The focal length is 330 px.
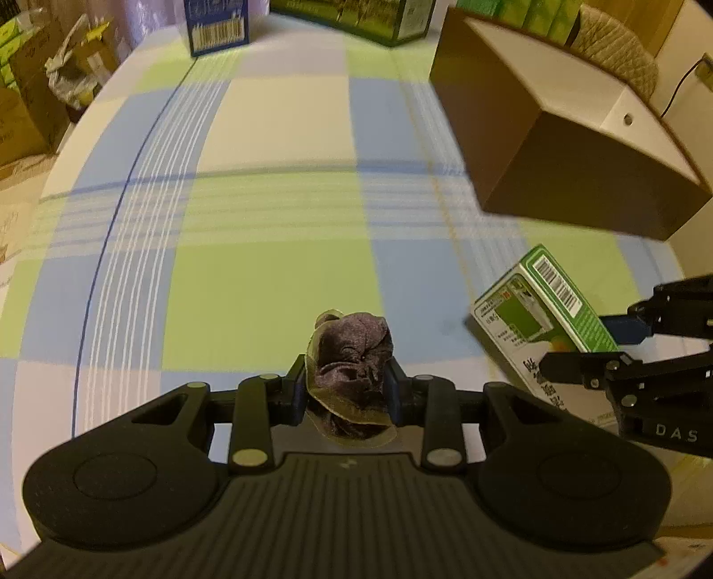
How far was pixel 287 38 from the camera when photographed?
16.18 inches

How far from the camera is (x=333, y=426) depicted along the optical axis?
5.26 inches

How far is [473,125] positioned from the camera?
282 mm

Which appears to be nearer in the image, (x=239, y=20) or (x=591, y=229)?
(x=591, y=229)

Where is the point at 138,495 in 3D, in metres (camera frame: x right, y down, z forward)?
(-0.038, 0.038, 0.042)

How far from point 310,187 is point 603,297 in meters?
0.295

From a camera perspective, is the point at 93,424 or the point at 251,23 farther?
the point at 251,23

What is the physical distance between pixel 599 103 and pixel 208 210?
60.0 centimetres

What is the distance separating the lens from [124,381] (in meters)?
0.178

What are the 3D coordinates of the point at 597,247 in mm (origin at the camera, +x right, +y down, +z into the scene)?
(268, -40, 286)

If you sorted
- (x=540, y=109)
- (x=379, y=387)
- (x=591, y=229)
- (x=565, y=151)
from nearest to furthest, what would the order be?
(x=379, y=387), (x=540, y=109), (x=565, y=151), (x=591, y=229)

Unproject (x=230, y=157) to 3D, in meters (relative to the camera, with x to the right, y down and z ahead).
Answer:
(-0.110, -0.117, 0.278)

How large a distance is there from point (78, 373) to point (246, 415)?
0.638 feet

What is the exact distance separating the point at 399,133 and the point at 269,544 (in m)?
0.348

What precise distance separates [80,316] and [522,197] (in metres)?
0.378

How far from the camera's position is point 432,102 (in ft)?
1.178

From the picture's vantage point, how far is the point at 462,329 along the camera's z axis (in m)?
0.225

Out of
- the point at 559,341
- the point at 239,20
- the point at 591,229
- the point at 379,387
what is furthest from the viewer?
the point at 239,20

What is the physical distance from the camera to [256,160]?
0.917ft

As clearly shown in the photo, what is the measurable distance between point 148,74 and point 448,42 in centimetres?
41.0

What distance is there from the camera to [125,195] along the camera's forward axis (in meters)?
0.248

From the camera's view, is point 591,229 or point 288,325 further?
point 591,229

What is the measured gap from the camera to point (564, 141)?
19.5 cm
